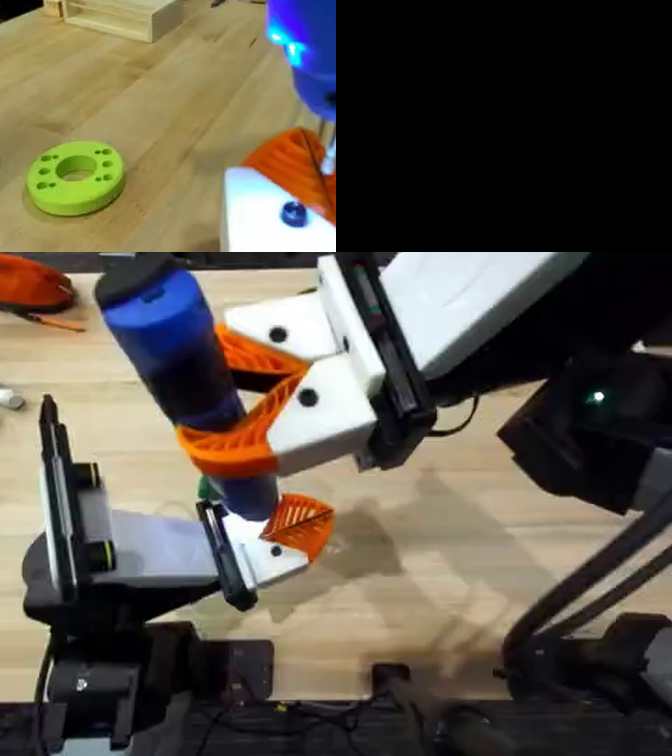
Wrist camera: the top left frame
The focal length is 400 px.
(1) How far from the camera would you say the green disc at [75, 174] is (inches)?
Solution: 16.0
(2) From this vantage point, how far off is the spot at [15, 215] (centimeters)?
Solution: 37.0
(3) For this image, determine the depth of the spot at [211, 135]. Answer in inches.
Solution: 18.3
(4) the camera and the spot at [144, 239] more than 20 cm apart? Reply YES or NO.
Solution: YES
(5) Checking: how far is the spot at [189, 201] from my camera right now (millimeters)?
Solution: 380
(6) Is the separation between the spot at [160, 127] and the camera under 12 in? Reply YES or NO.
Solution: NO
